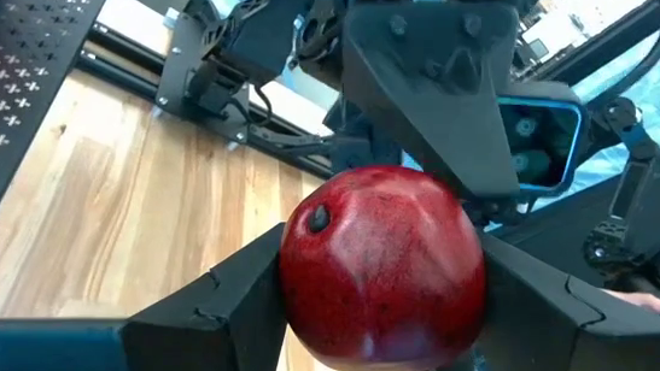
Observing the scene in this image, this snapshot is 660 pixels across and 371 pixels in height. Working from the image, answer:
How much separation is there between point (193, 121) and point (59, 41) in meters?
0.23

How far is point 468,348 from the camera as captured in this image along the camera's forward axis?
0.08m

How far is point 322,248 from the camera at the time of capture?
8.0 cm

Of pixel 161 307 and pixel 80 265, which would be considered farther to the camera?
pixel 80 265

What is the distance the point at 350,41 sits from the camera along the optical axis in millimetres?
130

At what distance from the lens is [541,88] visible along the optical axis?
17.5 cm

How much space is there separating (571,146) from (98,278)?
1.234 ft

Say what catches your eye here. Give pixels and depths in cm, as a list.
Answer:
- round toy fruit (383, 266): 7.8 cm

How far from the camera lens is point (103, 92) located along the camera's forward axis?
458mm

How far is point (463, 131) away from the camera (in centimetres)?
10.5

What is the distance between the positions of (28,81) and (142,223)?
188 mm

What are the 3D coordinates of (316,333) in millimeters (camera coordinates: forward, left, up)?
(82, 3, -31)

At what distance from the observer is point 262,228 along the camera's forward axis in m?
0.51

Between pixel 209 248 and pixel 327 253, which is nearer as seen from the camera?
pixel 327 253

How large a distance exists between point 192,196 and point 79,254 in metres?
0.14

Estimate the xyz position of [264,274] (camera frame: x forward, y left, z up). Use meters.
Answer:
(0.079, 0.013, -0.018)

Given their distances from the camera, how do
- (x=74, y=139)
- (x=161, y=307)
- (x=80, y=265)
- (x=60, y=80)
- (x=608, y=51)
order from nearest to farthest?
1. (x=161, y=307)
2. (x=60, y=80)
3. (x=80, y=265)
4. (x=74, y=139)
5. (x=608, y=51)

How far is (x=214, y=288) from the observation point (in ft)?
0.23
